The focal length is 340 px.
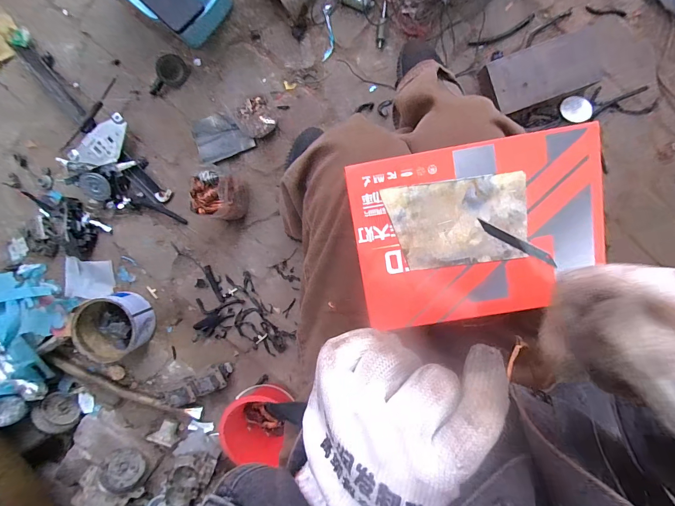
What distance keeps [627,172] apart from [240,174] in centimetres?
91.4

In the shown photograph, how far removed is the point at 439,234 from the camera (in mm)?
294

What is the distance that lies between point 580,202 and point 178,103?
34.20 inches

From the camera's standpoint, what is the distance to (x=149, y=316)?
857 mm

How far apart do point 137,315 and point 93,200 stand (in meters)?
0.32

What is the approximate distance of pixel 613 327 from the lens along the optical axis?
0.438 ft

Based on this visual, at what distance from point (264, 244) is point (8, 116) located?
0.75 m

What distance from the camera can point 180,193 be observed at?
85.3 centimetres

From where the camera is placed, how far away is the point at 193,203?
0.71m

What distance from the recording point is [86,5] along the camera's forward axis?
82.5cm

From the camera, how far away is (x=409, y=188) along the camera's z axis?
0.29m

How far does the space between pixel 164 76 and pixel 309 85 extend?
0.34 m

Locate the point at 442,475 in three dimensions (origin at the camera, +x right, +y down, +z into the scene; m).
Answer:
(0.045, 0.094, 0.144)

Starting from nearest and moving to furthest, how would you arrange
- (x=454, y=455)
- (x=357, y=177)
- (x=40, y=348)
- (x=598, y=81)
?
1. (x=454, y=455)
2. (x=357, y=177)
3. (x=598, y=81)
4. (x=40, y=348)

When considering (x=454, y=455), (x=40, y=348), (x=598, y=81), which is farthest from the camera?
(x=40, y=348)

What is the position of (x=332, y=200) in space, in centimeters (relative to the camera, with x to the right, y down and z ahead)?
(-0.5, -5.6, 35.6)

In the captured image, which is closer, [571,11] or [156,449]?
[571,11]

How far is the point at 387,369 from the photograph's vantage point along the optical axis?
155 mm

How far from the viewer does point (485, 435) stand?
0.475 feet

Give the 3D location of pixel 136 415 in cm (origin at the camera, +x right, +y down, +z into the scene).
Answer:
(-53.5, 43.1, 89.9)

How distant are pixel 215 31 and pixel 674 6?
0.99 m

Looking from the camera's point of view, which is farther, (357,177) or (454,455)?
(357,177)

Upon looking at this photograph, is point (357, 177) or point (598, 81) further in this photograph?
point (598, 81)
